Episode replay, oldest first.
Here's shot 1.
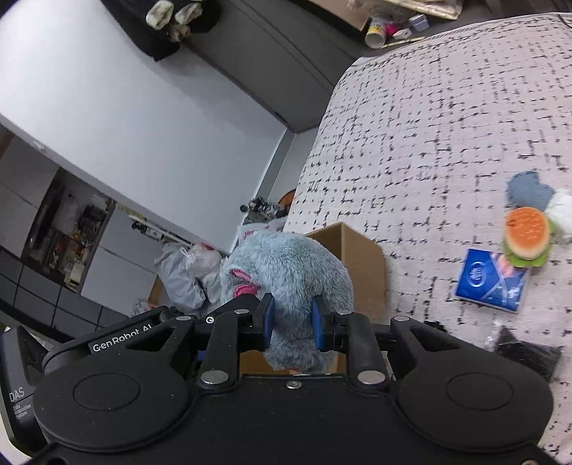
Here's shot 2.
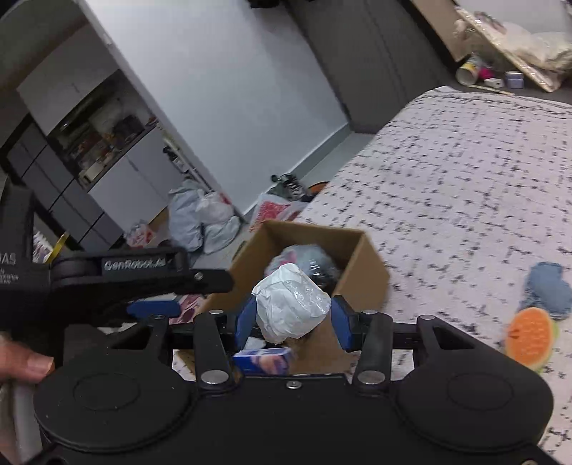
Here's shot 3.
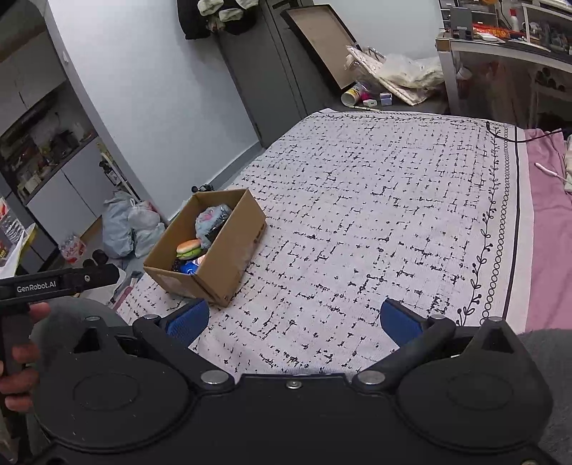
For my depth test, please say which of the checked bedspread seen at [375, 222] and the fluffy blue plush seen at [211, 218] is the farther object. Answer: The fluffy blue plush is the more distant one.
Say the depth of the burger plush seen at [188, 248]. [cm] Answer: Roughly 46.9 cm from the viewpoint.
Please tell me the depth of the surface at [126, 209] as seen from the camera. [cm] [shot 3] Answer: Estimated at 137.4 cm.
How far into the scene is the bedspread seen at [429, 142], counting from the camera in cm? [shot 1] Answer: I'd estimate 32.3 cm.
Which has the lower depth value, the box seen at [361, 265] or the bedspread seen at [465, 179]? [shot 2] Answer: Should be the box.
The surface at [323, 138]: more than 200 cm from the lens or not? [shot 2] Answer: no
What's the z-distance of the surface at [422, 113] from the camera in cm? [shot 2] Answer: 48.2 cm, roughly.
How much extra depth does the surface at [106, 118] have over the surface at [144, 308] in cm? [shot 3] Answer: 57.2 cm, approximately.
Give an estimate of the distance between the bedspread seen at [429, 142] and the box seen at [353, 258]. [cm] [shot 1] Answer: About 21.4 cm, straight-line.
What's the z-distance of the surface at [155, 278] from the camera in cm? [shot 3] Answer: Its depth is about 42.8 cm.
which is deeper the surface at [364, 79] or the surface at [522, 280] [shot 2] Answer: My answer is the surface at [364, 79].
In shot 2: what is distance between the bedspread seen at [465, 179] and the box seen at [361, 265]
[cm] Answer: 22.6 cm
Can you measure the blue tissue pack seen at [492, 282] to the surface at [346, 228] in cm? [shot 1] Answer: The distance is about 15.1 cm.
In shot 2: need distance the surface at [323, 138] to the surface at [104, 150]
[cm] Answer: My estimate is 203.6 cm.
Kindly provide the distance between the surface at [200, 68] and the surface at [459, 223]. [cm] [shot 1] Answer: They're about 152.1 cm apart.
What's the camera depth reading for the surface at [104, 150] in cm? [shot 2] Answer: Roughly 197.7 cm from the viewpoint.
